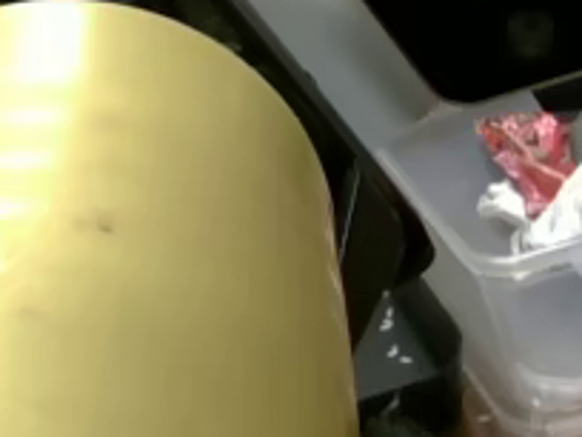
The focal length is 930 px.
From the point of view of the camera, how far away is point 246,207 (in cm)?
9.8

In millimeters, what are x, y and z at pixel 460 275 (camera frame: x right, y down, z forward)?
(74, 25, 463)

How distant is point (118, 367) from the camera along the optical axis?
7.7cm

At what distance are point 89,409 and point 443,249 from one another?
405mm

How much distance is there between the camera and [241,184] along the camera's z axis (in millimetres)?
99

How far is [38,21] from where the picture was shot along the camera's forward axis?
0.337ft

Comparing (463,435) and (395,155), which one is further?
(395,155)

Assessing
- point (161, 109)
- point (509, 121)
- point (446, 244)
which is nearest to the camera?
point (161, 109)

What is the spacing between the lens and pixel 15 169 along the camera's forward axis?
0.287ft

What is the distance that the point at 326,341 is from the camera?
9.9cm

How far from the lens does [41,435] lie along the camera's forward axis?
0.07m

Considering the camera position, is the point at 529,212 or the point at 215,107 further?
the point at 529,212

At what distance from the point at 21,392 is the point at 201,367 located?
16 millimetres

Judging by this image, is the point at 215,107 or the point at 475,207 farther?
the point at 475,207

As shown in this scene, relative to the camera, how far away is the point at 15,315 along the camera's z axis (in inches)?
3.02

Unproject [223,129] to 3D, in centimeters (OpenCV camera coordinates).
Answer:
(-0.7, -1.0, 10.3)

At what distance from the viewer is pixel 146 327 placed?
80 mm

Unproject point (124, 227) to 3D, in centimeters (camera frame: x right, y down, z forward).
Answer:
(-1.5, 0.1, 8.6)

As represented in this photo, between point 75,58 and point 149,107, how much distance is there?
10 mm

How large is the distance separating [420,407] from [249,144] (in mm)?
383

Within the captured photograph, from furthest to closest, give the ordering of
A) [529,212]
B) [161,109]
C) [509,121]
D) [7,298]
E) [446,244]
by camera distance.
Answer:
[509,121], [529,212], [446,244], [161,109], [7,298]
